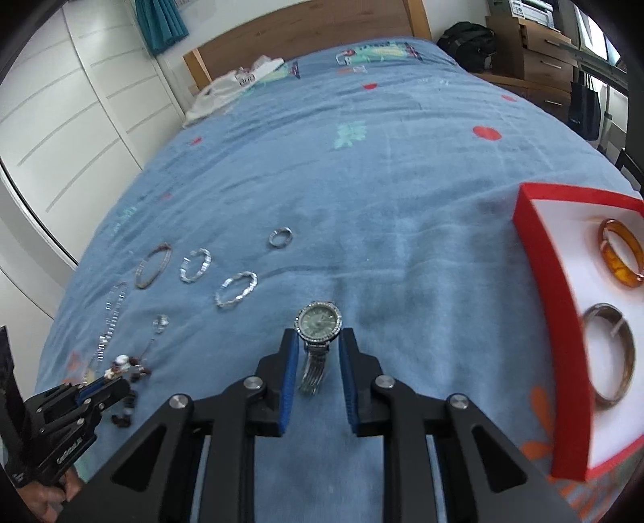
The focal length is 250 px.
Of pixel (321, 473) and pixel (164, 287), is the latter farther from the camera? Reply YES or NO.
YES.
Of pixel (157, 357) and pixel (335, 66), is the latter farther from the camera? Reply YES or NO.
YES.
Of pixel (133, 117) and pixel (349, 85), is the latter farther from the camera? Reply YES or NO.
NO.
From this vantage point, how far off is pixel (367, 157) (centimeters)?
25.8 centimetres.
